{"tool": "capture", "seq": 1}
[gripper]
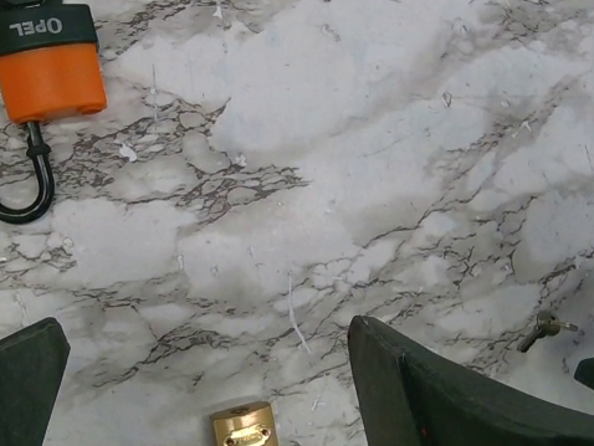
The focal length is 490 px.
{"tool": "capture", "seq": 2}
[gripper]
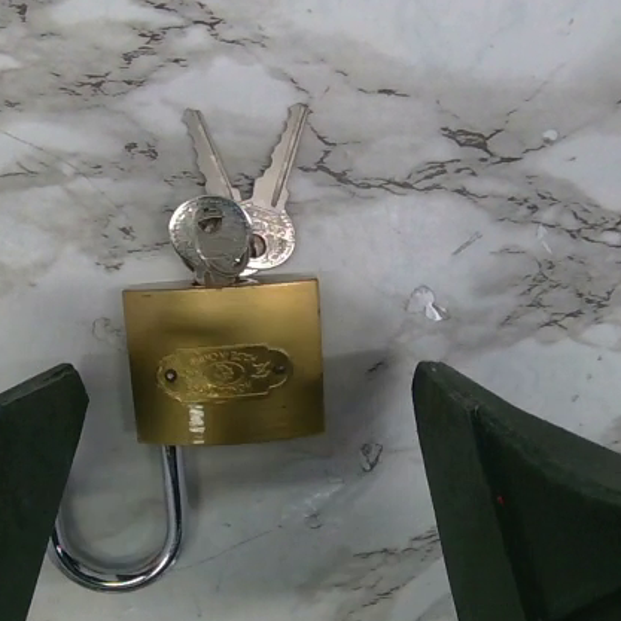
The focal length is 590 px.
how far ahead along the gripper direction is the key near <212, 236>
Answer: 2.2cm
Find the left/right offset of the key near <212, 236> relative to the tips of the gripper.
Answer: 0.8cm to the left
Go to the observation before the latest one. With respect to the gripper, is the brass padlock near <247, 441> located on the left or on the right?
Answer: right
